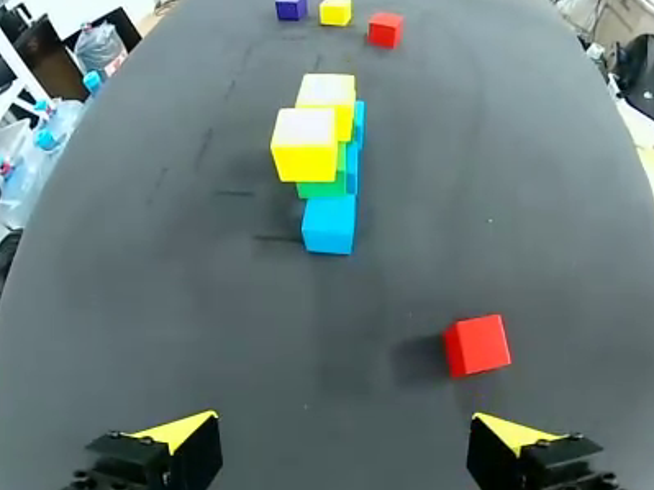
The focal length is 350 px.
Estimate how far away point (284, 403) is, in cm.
20.5
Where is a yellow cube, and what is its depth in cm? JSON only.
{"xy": [304, 145], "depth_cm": 15.7}
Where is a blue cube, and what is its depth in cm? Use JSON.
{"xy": [330, 220], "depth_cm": 20.8}
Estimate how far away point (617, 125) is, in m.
0.288
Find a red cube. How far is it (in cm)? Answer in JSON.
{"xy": [476, 343], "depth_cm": 18.6}
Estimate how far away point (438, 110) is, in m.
0.278
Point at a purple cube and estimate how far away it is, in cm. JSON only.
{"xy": [292, 2], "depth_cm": 31.0}
